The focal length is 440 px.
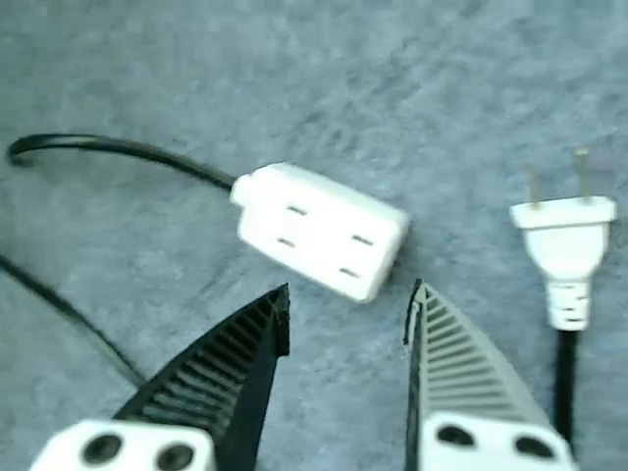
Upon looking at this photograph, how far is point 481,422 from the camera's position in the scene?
77 millimetres

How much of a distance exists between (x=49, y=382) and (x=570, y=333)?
0.254m

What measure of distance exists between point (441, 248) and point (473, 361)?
5.6 cm

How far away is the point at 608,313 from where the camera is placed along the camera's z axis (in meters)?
0.134

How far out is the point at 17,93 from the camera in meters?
0.191

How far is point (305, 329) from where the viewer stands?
0.573 feet

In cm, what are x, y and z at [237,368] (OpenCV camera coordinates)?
(-1.7, 2.9, 9.7)

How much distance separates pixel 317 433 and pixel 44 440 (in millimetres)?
184

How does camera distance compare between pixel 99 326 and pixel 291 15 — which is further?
pixel 99 326

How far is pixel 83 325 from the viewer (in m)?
0.220

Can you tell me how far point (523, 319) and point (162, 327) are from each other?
0.491ft

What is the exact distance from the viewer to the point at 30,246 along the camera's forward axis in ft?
0.714

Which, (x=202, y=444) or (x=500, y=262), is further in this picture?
(x=500, y=262)

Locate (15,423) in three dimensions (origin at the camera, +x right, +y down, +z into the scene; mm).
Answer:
(-184, 116, 272)

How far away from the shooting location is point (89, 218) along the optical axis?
0.198 metres

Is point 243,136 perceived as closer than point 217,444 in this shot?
No

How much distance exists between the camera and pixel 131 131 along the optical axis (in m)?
0.175
